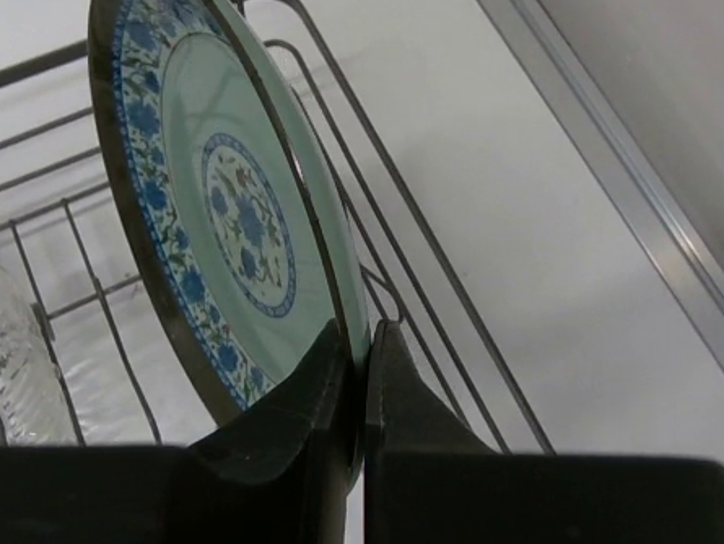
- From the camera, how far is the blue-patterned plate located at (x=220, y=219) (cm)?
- It's about 20.3 centimeters away.
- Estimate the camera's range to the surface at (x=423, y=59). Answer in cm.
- Roughly 43.1 centimeters from the viewpoint.
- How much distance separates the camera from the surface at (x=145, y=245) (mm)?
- Somewhere near 232 millimeters.
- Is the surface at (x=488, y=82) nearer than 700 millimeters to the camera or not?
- Yep.
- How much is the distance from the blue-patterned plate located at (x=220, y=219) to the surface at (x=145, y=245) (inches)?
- Approximately 1.7 inches.
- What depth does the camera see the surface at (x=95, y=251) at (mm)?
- 385 millimeters or so.
